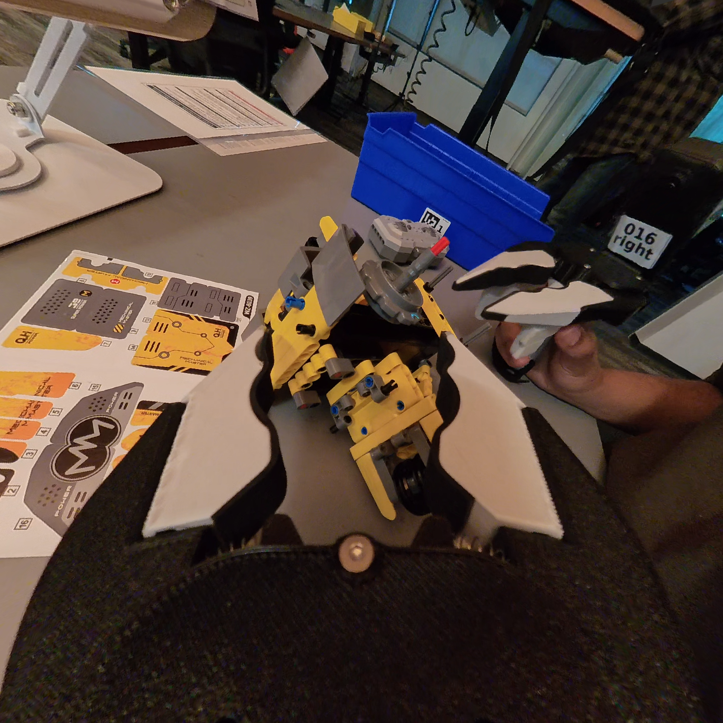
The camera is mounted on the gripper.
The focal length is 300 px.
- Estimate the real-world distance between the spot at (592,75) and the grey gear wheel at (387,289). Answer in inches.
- ~270.2 in
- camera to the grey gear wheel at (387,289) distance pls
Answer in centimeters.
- Approximately 14.3 cm.
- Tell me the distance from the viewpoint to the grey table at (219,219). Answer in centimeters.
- The depth is 30.8 cm.
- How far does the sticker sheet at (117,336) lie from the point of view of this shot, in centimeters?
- It's about 19.3 cm away.
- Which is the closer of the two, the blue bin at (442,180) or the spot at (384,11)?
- The blue bin at (442,180) is closer to the camera.
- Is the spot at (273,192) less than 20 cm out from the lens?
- No
